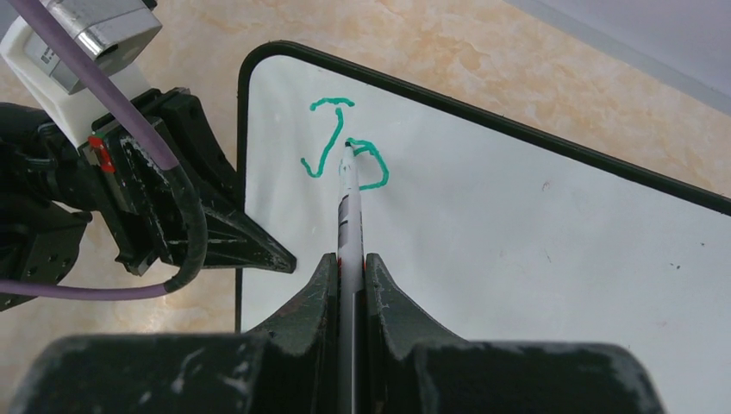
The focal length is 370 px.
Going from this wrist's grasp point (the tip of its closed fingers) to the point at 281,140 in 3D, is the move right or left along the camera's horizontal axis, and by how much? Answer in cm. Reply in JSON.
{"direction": "left", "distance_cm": 4.1}

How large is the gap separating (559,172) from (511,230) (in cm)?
3.9

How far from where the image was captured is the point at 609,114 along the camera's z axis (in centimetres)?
40.5

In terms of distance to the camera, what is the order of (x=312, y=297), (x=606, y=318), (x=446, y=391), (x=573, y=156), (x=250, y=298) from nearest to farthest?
1. (x=446, y=391)
2. (x=312, y=297)
3. (x=573, y=156)
4. (x=606, y=318)
5. (x=250, y=298)

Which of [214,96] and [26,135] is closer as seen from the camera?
[26,135]

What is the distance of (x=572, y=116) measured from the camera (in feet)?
1.33

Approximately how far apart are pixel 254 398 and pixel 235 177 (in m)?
0.23

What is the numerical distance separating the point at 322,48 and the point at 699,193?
1.209 feet

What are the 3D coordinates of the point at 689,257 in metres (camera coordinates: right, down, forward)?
(0.151, 0.022, 0.172)

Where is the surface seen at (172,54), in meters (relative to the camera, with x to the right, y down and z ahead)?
(-0.219, -0.175, 0.418)

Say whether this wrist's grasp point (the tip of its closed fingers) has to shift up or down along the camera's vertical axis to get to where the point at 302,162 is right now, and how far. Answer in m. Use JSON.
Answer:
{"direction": "up", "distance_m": 0.046}

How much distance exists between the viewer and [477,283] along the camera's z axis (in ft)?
0.71

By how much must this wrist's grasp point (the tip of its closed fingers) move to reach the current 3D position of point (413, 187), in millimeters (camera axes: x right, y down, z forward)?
(29, -32, 45)

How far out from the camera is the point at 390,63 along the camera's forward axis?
1.364ft

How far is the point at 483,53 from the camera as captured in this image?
416 millimetres

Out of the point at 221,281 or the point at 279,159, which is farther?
the point at 221,281

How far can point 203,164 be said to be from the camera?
0.747ft

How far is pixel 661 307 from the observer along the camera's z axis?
0.624 ft

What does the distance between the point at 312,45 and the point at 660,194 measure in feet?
1.21

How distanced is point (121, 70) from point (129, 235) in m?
0.09

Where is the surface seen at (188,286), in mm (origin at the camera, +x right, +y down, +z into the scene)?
(-183, 79, 382)

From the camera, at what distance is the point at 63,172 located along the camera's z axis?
0.22m

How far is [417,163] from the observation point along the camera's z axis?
18.5 cm

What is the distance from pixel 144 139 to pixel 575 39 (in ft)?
1.50

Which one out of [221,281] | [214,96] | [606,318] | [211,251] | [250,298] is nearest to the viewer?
[606,318]

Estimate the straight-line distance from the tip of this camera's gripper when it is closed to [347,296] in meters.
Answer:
0.05

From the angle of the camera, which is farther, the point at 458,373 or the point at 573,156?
the point at 573,156
